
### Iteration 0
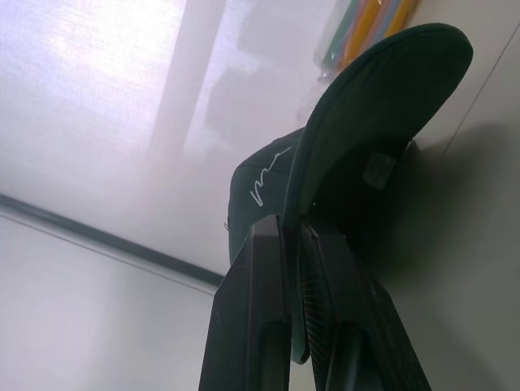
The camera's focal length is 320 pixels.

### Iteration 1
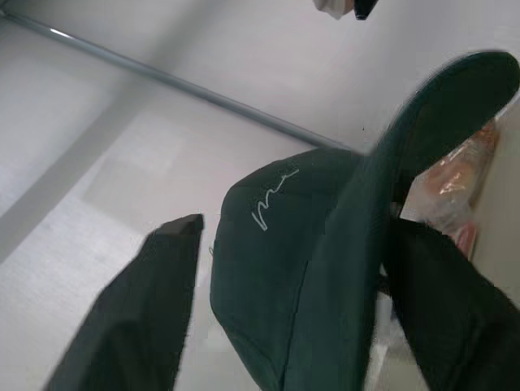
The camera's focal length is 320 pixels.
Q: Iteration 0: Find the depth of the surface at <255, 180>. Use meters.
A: 0.186 meters or so.
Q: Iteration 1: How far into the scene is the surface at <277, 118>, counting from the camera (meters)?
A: 0.902 meters.
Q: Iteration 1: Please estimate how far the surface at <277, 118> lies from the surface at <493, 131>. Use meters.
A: I'd say 0.518 meters.
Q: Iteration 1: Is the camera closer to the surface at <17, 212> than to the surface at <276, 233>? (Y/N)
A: N
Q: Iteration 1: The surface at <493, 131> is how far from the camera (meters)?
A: It's roughly 0.525 meters from the lens.
